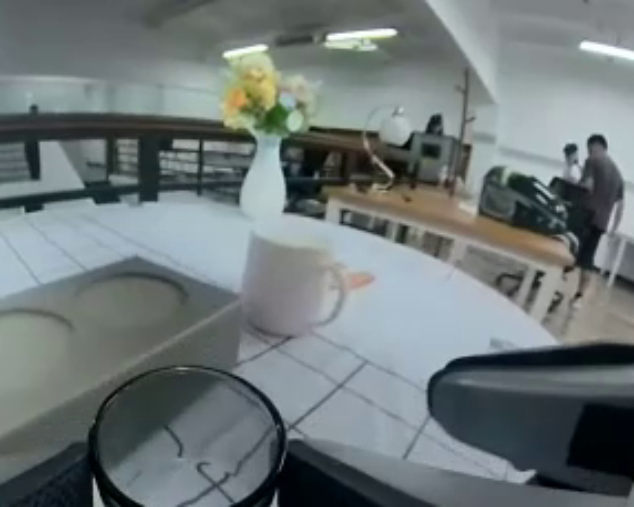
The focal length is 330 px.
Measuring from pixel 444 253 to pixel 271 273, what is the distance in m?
3.095

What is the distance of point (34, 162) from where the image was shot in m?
3.582

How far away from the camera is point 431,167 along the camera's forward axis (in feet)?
10.806

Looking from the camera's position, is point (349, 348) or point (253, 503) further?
point (349, 348)

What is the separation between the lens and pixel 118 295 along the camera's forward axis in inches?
7.71

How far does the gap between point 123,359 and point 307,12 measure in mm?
5927

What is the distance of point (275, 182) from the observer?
756 mm

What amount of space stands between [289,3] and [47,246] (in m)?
5.462

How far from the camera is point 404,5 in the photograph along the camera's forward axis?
445.2 centimetres

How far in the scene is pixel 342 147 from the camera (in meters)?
1.837

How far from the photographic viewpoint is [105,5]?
3602 millimetres

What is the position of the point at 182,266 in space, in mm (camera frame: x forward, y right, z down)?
(426, -176, 17)

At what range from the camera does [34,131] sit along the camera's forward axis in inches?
24.52

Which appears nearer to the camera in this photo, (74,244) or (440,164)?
(74,244)

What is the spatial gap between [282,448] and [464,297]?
1.669 feet

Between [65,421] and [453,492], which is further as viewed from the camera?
[65,421]

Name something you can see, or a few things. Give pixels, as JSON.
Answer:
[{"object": "clear cup", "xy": [189, 483]}]

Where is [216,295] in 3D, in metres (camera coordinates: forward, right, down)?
(0.224, -0.068, 0.029)
